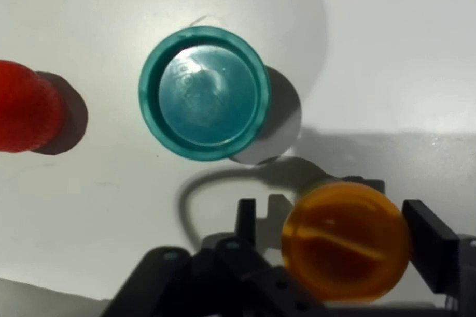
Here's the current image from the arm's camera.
A grasp on the teal lid located at [204, 83] requires a jaw opening of about five centimetres.
The orange lid located at [345, 231] sits fifteen centimetres from the camera.
